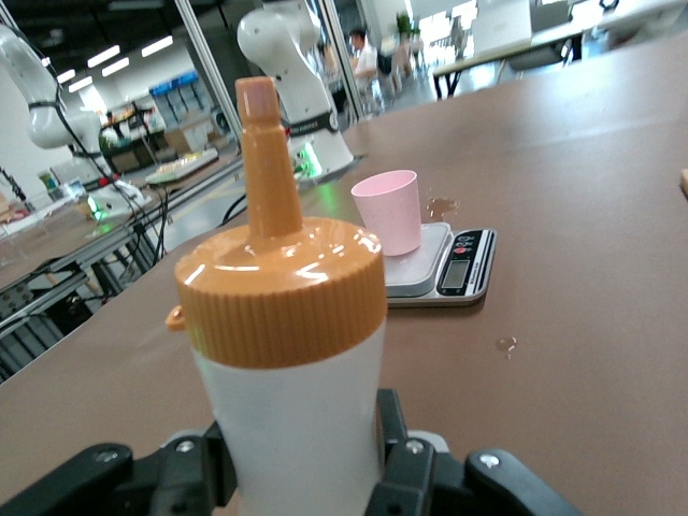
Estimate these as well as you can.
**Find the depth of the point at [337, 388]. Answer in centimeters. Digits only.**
9.1

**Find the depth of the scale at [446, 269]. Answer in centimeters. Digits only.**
46.2

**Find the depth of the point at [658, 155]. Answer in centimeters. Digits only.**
58.9

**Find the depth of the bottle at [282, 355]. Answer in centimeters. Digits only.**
8.3

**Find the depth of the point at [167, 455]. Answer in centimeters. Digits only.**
11.2

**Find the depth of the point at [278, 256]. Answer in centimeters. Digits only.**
9.0

